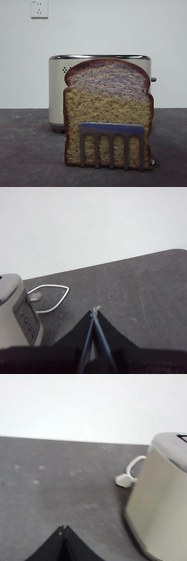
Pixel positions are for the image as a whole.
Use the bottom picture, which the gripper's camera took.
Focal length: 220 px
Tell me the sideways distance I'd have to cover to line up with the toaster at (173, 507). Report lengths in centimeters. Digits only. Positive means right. +15.0
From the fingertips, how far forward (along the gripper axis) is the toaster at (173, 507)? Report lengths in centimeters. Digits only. 17.7
